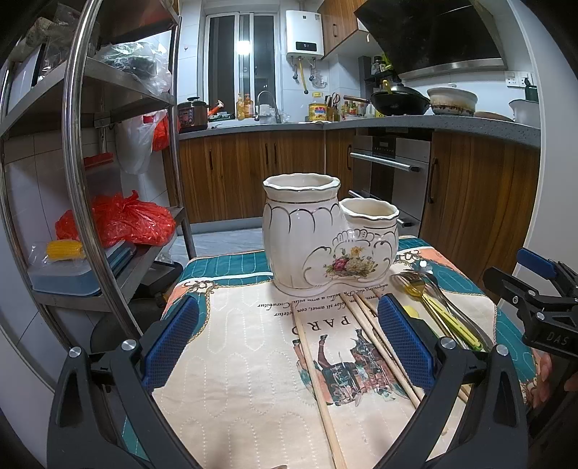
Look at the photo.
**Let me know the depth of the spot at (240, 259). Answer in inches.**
13.1 inches

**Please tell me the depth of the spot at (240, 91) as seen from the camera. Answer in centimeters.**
181.8 centimeters

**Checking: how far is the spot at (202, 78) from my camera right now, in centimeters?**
166.8 centimeters

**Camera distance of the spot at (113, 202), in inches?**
17.2 inches

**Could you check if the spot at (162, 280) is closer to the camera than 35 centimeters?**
No

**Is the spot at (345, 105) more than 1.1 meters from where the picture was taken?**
Yes

